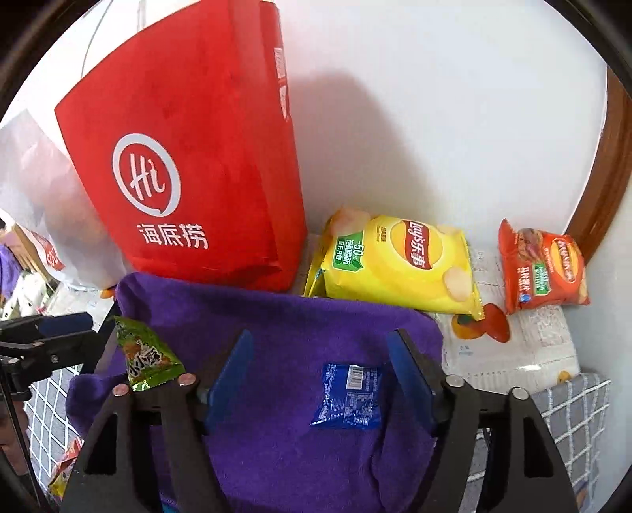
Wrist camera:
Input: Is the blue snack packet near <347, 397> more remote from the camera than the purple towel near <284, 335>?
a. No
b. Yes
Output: a
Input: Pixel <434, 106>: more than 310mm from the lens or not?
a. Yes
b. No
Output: b
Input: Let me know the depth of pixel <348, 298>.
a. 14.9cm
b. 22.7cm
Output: b
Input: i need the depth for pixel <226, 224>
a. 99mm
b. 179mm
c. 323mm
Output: b
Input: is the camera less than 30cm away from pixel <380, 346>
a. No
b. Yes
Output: b
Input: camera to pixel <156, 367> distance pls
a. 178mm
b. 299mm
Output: a
